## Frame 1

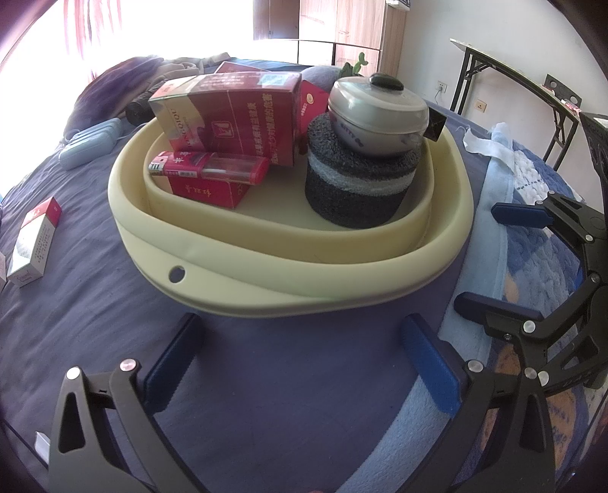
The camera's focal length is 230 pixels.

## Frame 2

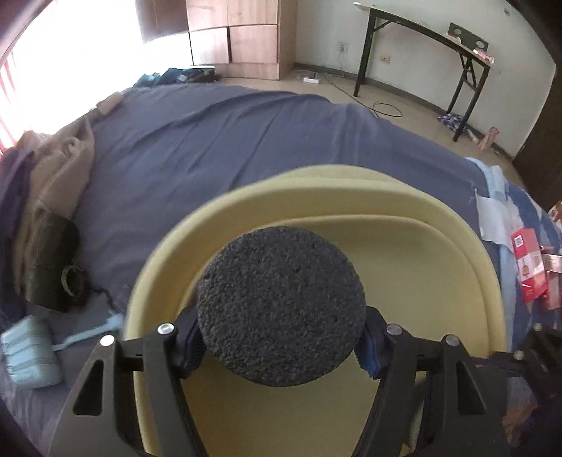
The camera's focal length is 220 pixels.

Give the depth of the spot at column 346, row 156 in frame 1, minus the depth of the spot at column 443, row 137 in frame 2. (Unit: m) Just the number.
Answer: -0.910
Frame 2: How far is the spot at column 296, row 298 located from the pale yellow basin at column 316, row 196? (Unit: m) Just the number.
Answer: 0.062
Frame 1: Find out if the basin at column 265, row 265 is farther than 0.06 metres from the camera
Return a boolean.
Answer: True
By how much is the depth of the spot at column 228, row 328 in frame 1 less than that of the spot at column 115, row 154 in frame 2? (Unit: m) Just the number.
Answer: 0.068
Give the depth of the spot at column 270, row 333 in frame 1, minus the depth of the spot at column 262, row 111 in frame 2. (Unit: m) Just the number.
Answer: -0.098
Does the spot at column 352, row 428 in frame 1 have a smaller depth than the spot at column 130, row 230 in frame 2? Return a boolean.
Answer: True
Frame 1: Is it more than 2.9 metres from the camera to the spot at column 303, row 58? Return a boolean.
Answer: False
